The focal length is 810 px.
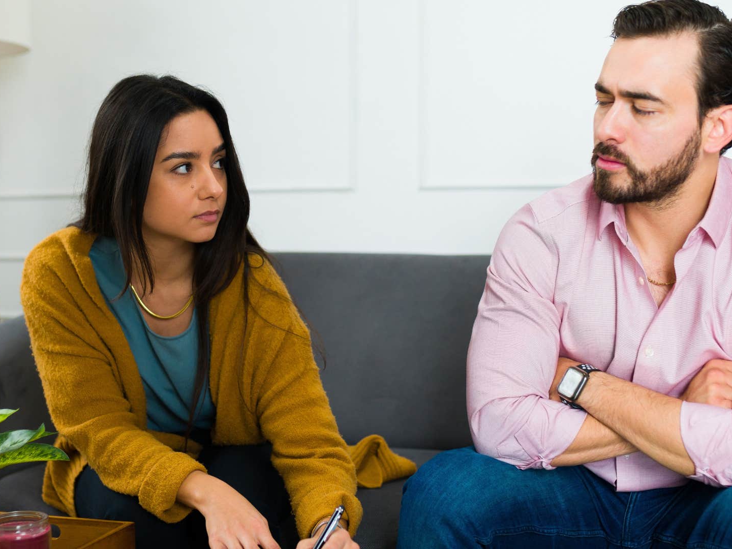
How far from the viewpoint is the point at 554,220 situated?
1.51 meters

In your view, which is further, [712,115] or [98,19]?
[98,19]

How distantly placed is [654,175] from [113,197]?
38.6 inches

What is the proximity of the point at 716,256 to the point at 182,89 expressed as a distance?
1010 mm

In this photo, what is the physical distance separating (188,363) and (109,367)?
0.15 meters

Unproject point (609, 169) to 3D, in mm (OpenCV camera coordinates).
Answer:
(443, -191, 1463)

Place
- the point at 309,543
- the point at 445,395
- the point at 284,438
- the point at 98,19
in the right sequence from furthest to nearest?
the point at 98,19 → the point at 445,395 → the point at 284,438 → the point at 309,543

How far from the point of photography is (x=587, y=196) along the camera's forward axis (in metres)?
1.54

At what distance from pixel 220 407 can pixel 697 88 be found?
1.06 meters

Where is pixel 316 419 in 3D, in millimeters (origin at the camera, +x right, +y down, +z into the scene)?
(-87, 259, 1459)

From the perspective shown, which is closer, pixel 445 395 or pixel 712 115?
pixel 712 115

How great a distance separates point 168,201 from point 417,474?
66 centimetres

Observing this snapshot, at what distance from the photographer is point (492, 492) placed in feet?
4.22

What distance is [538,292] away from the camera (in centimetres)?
148

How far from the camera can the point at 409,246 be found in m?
2.41

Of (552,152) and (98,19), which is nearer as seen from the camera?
(552,152)

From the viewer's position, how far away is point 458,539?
1247 mm

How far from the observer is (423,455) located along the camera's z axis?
1927 mm

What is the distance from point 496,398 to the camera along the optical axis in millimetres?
1360

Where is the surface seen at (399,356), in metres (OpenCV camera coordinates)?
(0.08, 0.21, 2.04)

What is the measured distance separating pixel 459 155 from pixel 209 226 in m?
1.02

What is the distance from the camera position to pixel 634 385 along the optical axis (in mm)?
1334

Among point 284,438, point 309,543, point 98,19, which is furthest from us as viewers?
point 98,19
